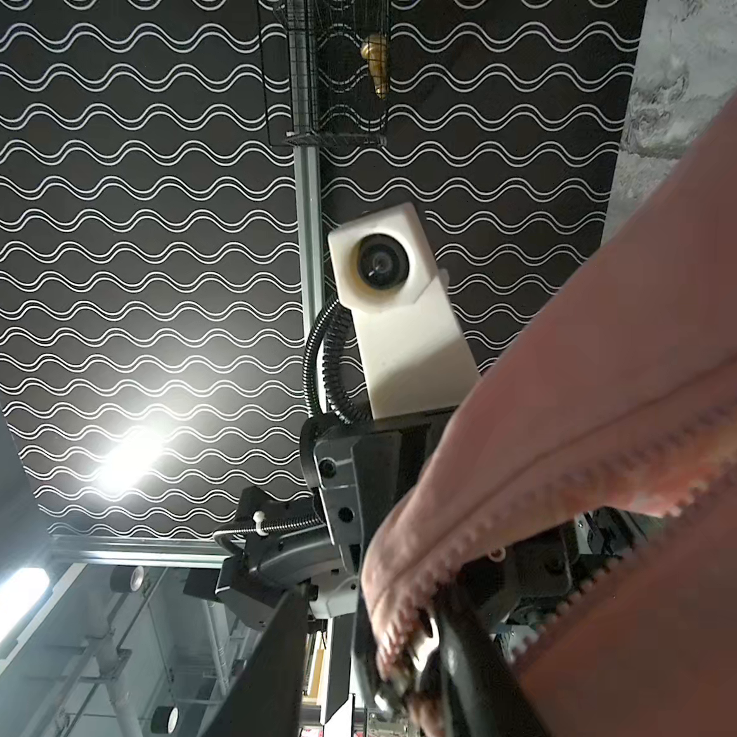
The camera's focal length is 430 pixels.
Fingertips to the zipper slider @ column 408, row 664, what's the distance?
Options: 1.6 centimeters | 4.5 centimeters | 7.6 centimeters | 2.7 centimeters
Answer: 1.6 centimeters
